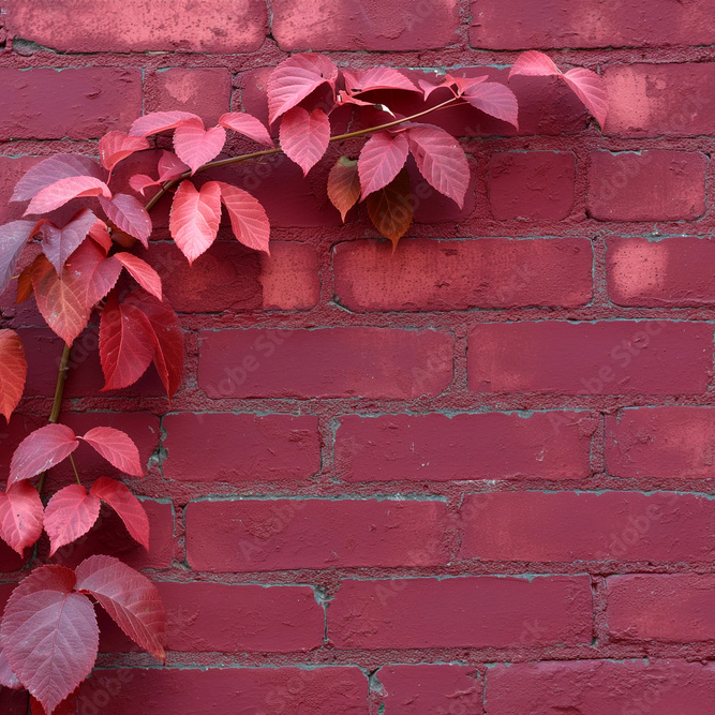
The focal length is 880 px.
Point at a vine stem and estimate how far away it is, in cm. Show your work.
Position in the image: (278, 150)
Edge pixels: (145, 204), (462, 99)
Size in the image = √((462 − 145)² + (204 − 99)²) = 334 px
Physical size ≈ 26.1 cm
Distance from the camera = focal length × physical size ÷ size in the image = 880 × 26.1 ÷ 334 = 68.8 cm
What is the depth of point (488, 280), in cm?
70.6
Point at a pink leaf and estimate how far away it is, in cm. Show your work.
Position in the image: (41, 451)
Edge pixels: (6, 482), (72, 430)
Size in the image = √((72 − 6)² + (482 − 430)²) = 84 px
Physical size ≈ 6.2 cm
Distance from the camera = focal length × physical size ÷ size in the image = 880 × 6.2 ÷ 84 = 65.0 cm
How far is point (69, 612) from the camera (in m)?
0.623
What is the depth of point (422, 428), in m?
0.700
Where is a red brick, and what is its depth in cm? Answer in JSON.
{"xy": [594, 526], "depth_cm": 69.9}
